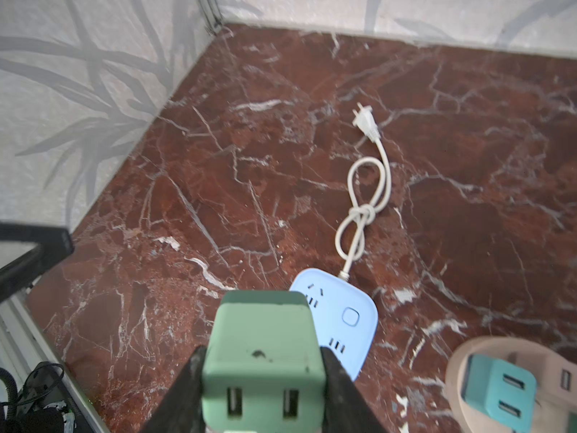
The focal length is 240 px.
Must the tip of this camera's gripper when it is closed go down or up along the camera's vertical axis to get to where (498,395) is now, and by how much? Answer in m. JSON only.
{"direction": "down", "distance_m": 0.073}

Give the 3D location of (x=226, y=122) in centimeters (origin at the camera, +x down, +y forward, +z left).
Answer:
(-16.7, 45.7, 12.2)

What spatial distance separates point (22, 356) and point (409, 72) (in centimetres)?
77.4

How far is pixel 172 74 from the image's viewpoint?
0.586 m

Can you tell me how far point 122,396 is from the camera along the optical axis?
31.1cm

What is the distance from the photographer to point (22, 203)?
16.26 inches

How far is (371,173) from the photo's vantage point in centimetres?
36.4

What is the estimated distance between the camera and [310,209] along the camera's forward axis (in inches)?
14.20

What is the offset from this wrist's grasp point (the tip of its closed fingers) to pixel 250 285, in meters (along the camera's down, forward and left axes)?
(0.040, 0.243, 0.043)

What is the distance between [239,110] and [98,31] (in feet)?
0.994

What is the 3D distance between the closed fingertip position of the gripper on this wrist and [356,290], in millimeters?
210

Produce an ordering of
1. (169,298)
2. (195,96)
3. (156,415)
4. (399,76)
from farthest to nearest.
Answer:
(195,96) > (399,76) > (169,298) > (156,415)

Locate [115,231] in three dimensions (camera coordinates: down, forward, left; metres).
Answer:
(0.026, 0.414, 0.320)

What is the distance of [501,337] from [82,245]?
0.624 metres

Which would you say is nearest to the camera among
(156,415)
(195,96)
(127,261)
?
(156,415)

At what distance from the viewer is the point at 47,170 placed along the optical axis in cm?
43.0

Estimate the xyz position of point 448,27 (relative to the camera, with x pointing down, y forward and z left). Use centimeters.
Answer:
(-29.0, 43.7, -25.7)

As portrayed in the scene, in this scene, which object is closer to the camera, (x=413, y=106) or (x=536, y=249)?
(x=536, y=249)

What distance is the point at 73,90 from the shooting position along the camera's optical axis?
42.3 centimetres

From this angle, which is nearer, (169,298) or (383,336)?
(383,336)

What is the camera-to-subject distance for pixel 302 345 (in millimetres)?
86

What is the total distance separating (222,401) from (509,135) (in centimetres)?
43.3

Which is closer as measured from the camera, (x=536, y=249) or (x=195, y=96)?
(x=536, y=249)

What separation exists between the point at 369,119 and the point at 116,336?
1.592 ft

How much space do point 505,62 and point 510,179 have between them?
7.08 inches

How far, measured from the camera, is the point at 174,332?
1.083 feet

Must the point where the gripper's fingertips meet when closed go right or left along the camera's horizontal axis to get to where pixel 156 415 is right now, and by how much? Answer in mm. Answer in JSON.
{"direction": "left", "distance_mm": 21}
